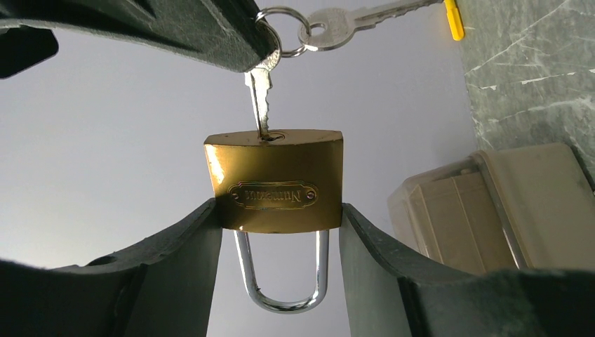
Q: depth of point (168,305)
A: 7.7 centimetres.
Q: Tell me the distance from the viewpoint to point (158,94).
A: 60.3 centimetres.
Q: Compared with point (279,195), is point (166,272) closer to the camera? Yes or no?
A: Yes.
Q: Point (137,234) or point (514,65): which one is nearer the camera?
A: Point (514,65).
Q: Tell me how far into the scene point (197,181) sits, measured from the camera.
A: 63.1 centimetres.
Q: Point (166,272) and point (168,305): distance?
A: 0.9 centimetres.
